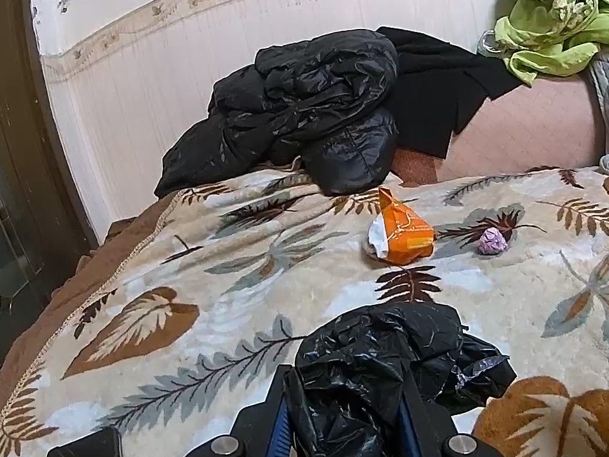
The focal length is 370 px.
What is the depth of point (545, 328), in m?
0.26
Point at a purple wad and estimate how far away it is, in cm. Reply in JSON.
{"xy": [493, 243], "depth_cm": 35.5}
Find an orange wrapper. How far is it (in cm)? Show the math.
Position in the image: (403, 237)
Edge pixels: (373, 222), (435, 237)
Size in pixels = √((435 − 373)² + (237 − 222)²) = 64 px
Physical size ≈ 6.5 cm
Depth = focal length × physical size / size in pixels = 370 × 6.5 / 64 = 37.6 cm
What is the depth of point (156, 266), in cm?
46.2
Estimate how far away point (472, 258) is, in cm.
35.6
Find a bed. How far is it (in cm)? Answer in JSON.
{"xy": [228, 302], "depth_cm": 36.6}
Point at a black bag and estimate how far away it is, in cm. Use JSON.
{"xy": [358, 414], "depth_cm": 10.0}
